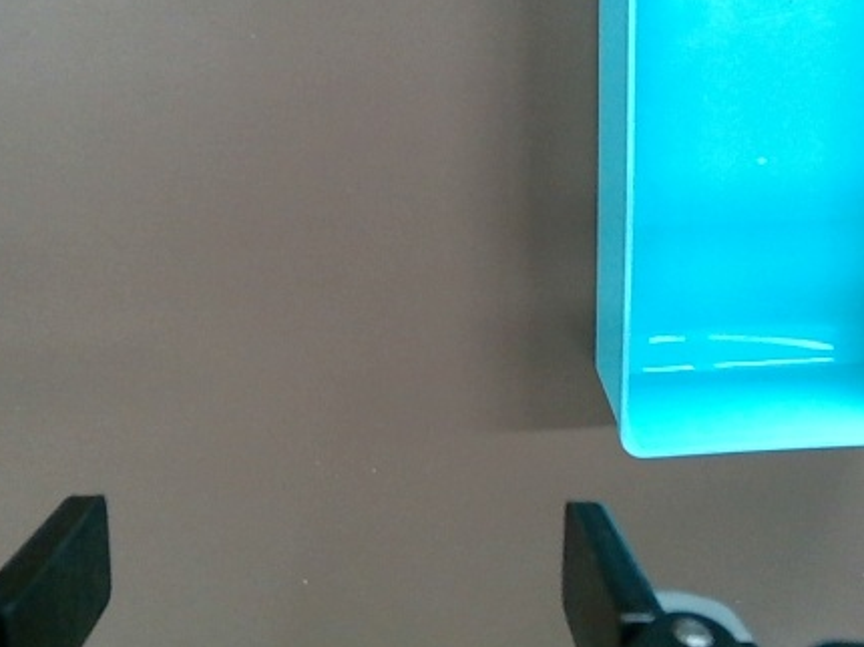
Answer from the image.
Euclidean distance to the turquoise bin at (615, 191) from fingertips (cm) = 35.1
